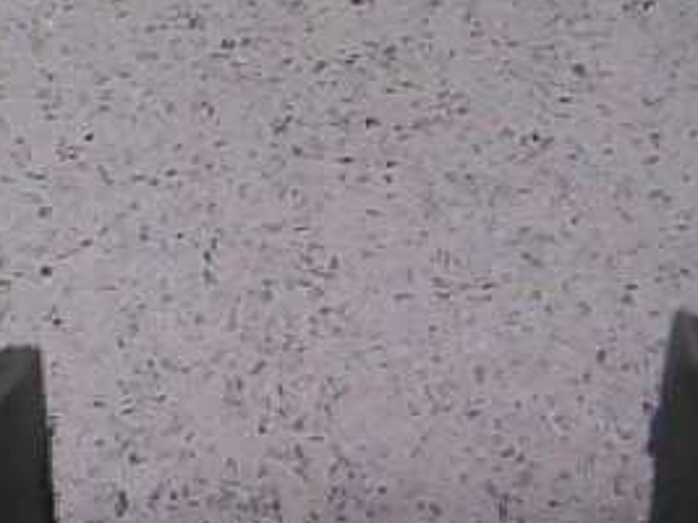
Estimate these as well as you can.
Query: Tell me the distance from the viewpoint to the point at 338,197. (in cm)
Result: About 26.7 cm from the camera.
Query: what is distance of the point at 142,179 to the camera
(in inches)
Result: Estimated at 10.6 in.
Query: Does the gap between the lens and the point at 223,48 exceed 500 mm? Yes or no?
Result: no
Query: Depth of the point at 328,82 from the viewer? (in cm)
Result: The depth is 28.1 cm.
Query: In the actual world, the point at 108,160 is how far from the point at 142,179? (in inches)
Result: The distance is about 0.3 in.
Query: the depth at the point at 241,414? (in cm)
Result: That's 24.5 cm.
